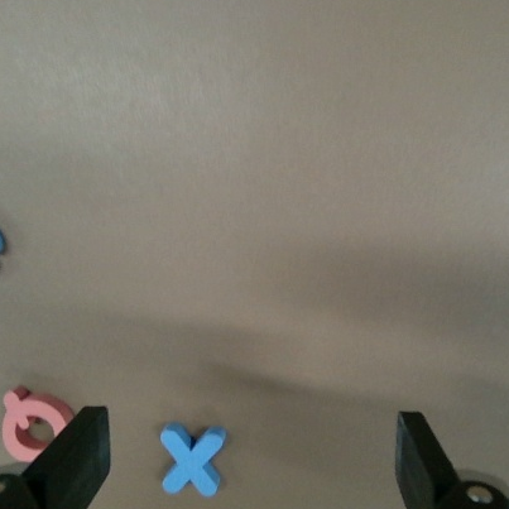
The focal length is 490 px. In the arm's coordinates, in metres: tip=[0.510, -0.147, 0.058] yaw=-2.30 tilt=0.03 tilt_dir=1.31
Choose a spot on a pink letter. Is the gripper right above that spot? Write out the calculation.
Pink letter: at (35, 421)
Spot straight below the gripper: (266, 369)
Offset right in the image ≈ -0.110 m
Offset up in the image ≈ -0.025 m
Image right, in the arm's axes = (cos(yaw), sin(yaw)) = (cos(-2.30), sin(-2.30)) = (-0.666, -0.746)
Image up, in the arm's axes = (-sin(yaw), cos(yaw)) = (0.746, -0.666)
Move = offset right × image right + offset up × image up = -0.110 × (-0.666, -0.746) + (-0.025) × (0.746, -0.666) = (0.055, 0.099) m
Goal = tip + move = (0.510, -0.147) + (0.055, 0.099) = (0.565, -0.048) m
Length of the move = √(0.055² + 0.099²) = 0.113 m
Lined up (within 0.02 m)? 0.113 ≥ 0.02, so no
